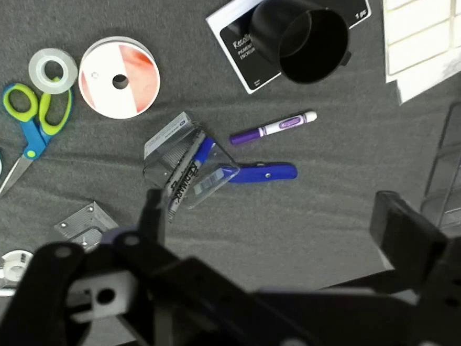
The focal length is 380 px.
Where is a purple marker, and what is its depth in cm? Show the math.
Location: (247, 136)
Edges: (230, 141), (316, 114)
Size in pixels = sqrt((316 - 230)**2 + (141 - 114)**2) = 90 px
Actual size ~ 14.3 cm
Depth = focal length * actual size / size in pixels = 380 * 14.3 / 90 = 60.4 cm
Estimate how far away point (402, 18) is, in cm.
55.0
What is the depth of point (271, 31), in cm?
43.7
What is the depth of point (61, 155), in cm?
54.6
